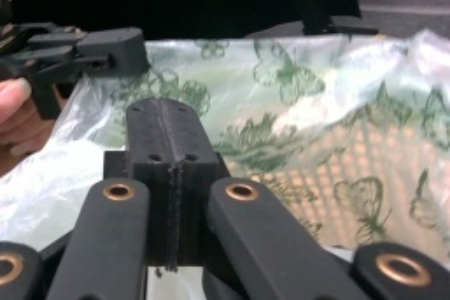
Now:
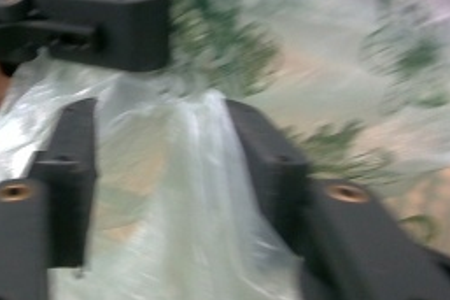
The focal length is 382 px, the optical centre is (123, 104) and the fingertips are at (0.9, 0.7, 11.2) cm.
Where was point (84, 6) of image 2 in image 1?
[101, 46]
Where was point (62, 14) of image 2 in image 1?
[91, 53]
